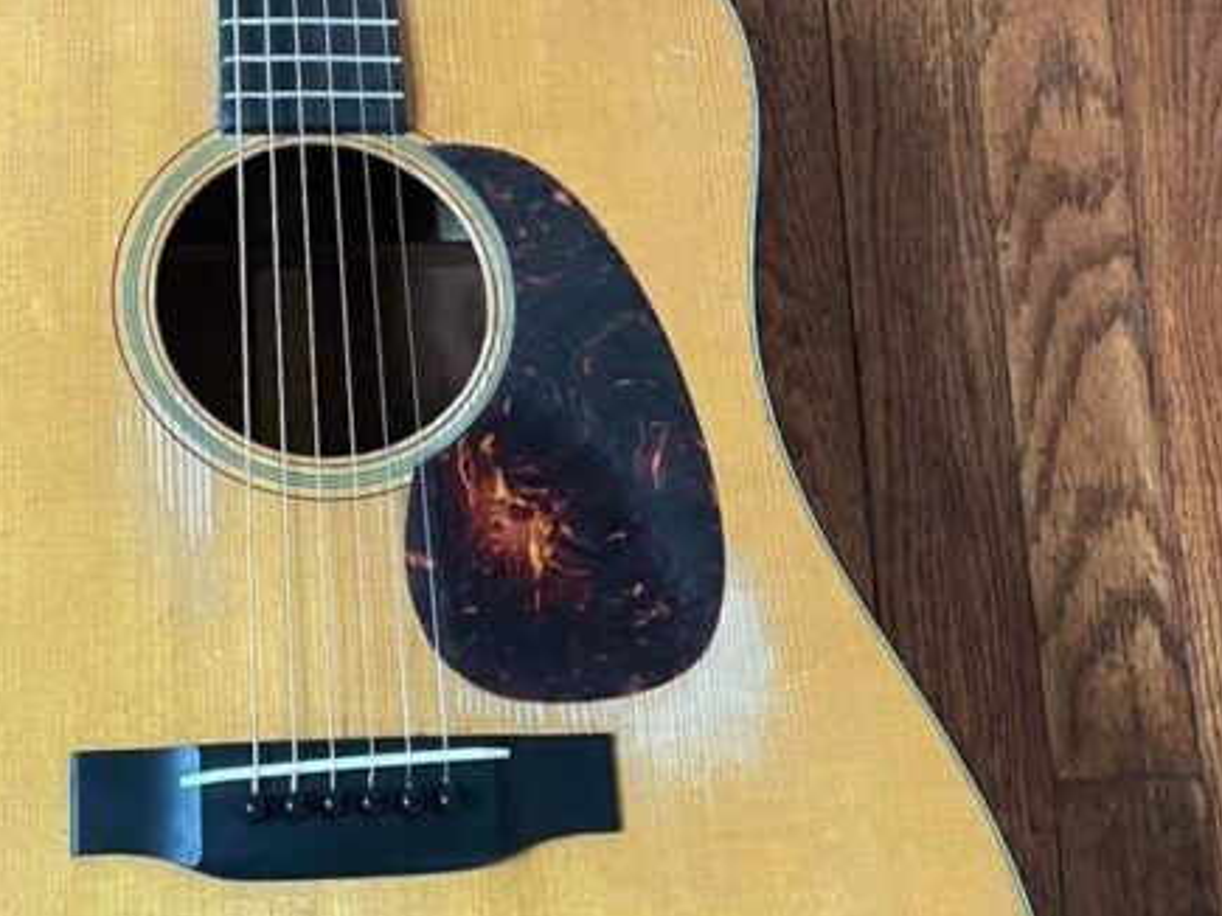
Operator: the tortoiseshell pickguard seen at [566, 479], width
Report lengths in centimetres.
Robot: 9.1 centimetres
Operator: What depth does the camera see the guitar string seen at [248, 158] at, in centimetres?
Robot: 98.6 centimetres
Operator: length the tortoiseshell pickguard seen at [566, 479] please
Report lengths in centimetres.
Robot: 16.6 centimetres
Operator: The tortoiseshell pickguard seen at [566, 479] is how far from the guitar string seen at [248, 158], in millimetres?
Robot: 146 millimetres
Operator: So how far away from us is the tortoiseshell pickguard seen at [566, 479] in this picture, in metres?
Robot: 0.951 metres
